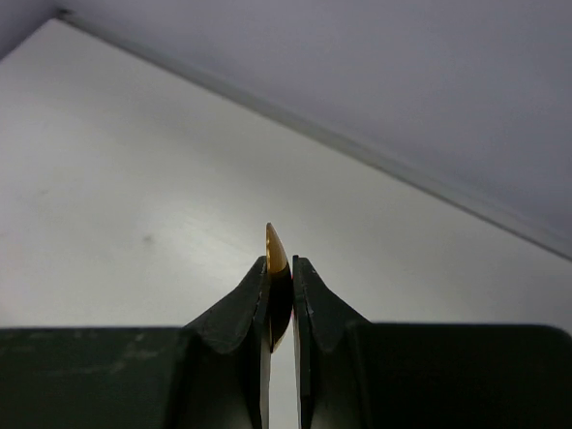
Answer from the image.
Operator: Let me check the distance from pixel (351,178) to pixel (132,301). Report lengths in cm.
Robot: approximately 34.1 centimeters
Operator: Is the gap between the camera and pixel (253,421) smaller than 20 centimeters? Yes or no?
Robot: yes
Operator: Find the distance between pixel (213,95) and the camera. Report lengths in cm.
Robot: approximately 62.8 centimeters
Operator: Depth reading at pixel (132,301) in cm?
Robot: approximately 48.9 centimeters
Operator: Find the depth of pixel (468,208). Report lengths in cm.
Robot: approximately 52.3 centimeters
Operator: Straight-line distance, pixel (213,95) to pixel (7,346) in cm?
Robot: approximately 63.8 centimeters
